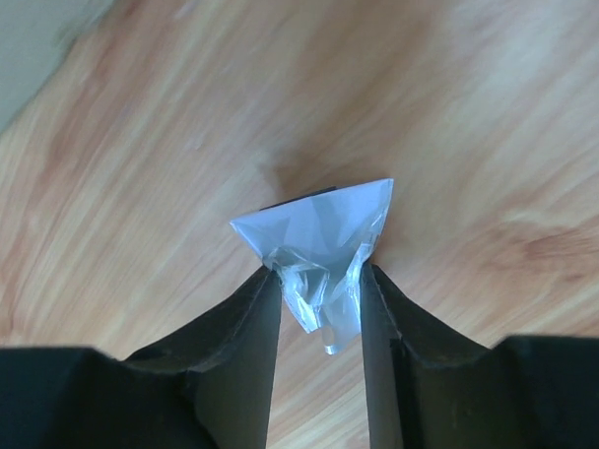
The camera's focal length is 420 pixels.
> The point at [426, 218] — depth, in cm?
13.4 cm
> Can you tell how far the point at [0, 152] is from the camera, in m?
0.148 m
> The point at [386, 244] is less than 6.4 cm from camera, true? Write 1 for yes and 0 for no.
0
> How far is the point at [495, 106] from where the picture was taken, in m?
0.111 m
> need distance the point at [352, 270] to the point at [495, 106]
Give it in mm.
66 mm
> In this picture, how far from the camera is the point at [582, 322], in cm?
14.8 cm
